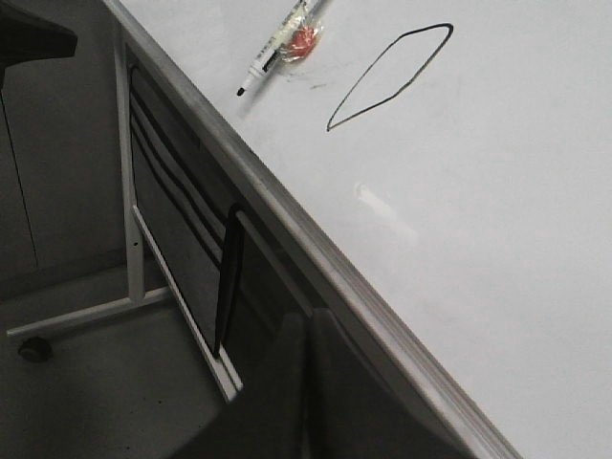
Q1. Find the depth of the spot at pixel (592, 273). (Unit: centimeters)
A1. 23.6

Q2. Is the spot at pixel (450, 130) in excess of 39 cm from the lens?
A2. nope

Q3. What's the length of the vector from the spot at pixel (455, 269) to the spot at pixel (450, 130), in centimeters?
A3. 9.3

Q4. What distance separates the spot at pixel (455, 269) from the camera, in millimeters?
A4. 275

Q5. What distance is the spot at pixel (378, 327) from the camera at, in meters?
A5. 0.283

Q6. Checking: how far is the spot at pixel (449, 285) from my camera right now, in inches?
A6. 10.8

